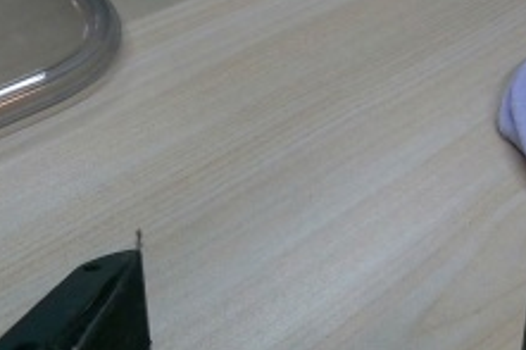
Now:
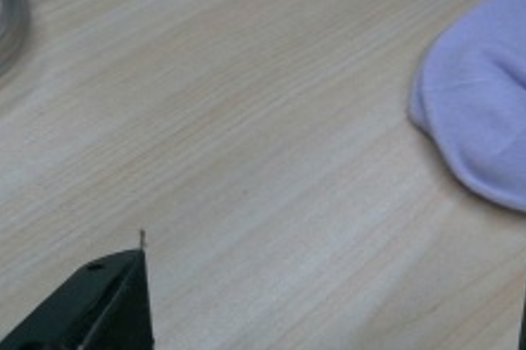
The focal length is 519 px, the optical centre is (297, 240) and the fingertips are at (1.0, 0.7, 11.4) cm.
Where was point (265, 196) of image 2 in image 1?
[330, 200]
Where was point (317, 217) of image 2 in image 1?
[380, 221]
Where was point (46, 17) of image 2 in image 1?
[135, 34]
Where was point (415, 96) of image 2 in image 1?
[504, 111]
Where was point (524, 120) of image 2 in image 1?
out of view
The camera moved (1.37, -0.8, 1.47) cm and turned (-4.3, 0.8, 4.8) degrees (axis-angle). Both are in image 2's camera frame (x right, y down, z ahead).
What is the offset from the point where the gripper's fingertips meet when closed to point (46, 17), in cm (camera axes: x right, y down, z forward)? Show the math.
Same point in image 1: (135, 34)
Lens distortion: small
Corrected for the turn = (135, 34) rotated by (4.3, -0.8, -4.8) degrees = (103, 2)
Parallax in x = 103 − 46 = 57 px
Pixels from centre = 103 − 297 = -194 px
Depth = (focal length × move right − pixels from centre × move ahead) ÷ parallax = (519 × 1.37 − (-194) × 1.47) ÷ 57 = (711.03 − (-285.18)) ÷ 57 = 996.21 ÷ 57 = 17.5 cm
Right of the camera ≈ -8.6 cm
Down from the camera ≈ -7.6 cm
From the fingertips = (right, down, depth) − fingertips = (-8.6, -7.6, 17.5) − (1.0, 0.7, 11.4) = (-9.6, -8.3, 6.1) cm
Between the fingers? no
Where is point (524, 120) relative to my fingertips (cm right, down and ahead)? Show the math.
Same point in image 1: out of view, so can't triangulate
Depth by eye ≈ 16.8 cm
Right of the camera = (x − centre x) × depth ÷ focal length = (524 − 297) × 16.8 ÷ 519 = 7.3 cm
Down from the camera = (y − centre y) × depth ÷ focal length = (120 − 240) × 16.8 ÷ 519 = -3.9 cm
From the fingertips = (right, down, depth) − fingertips = (7.3, -3.9, 16.8) − (1.0, 0.7, 11.4) = (6.3, -4.6, 5.4) cm
Between the fingers? no
